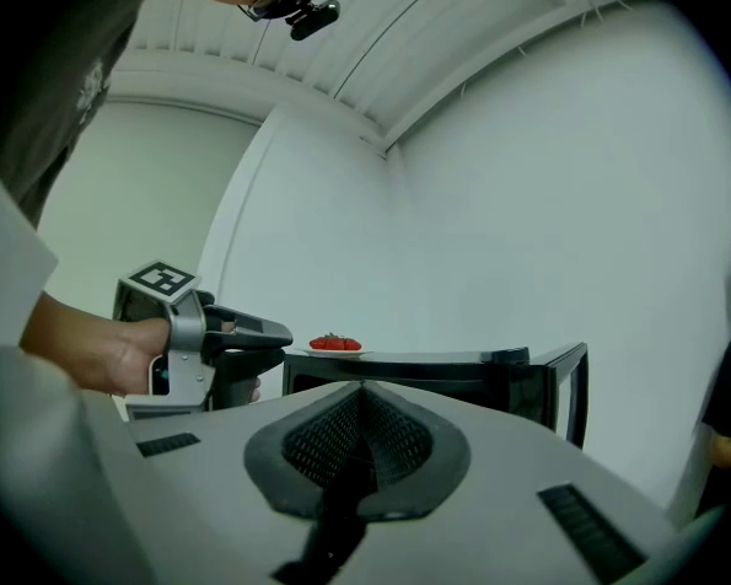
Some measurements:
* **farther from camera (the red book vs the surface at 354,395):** red book not found
* **camera-nearest of the surface at 420,151 and the strawberry plate:** the strawberry plate
* **distance from camera to the surface at 525,246:** 643 millimetres
